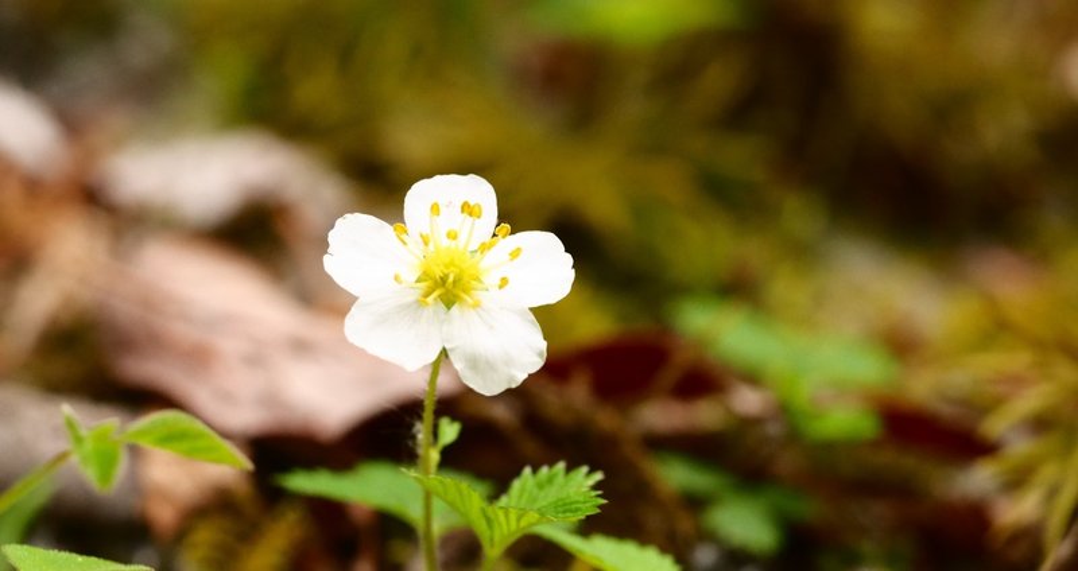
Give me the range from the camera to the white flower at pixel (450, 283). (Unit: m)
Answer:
0.115 metres
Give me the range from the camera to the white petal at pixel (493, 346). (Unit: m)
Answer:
0.111 metres
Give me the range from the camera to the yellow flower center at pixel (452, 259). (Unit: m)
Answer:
0.116 metres
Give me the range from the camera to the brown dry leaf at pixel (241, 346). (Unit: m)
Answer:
0.165 metres
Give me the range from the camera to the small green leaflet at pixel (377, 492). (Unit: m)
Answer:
0.126 metres
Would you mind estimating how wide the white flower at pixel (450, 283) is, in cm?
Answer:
1.7 centimetres
